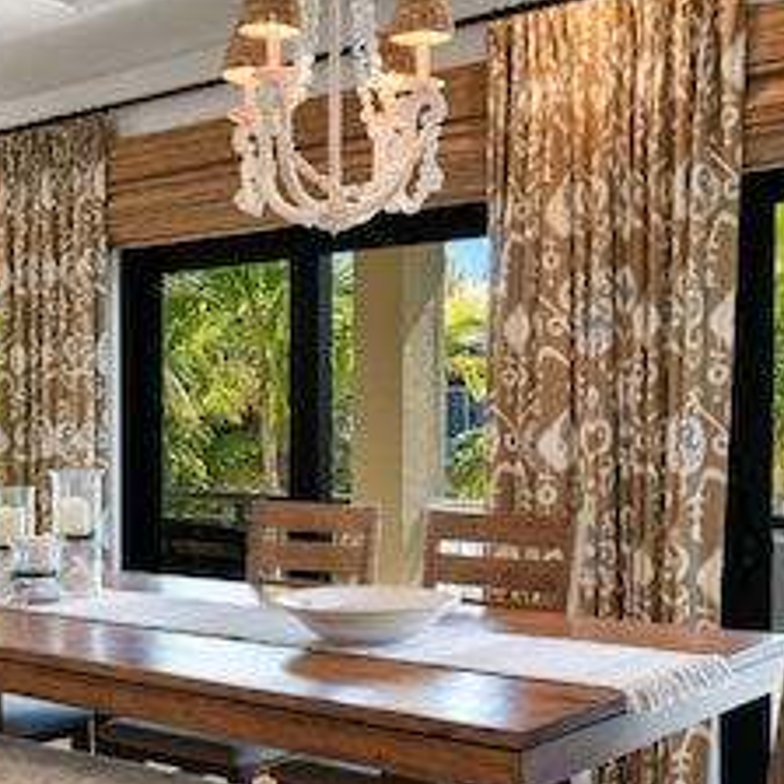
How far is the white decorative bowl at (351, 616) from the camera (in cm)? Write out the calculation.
Opposite edges: (269, 604), (458, 604)
Real size ≈ 34.6 cm
Apparent size = 458 - 269 = 189 px
Focal length ≈ 1340 px
Depth = focal length × real size / apparent size = 1340 × 34.6 / 189 = 245.3 cm
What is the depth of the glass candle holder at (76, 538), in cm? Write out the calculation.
Opposite edges: (76, 467), (79, 593)
Real size ≈ 29.0 cm
Apparent size = √((79 - 76)² + (593 - 467)²) = 126 px
Depth = focal length × real size / apparent size = 1340 × 29.0 / 126 = 308.4 cm
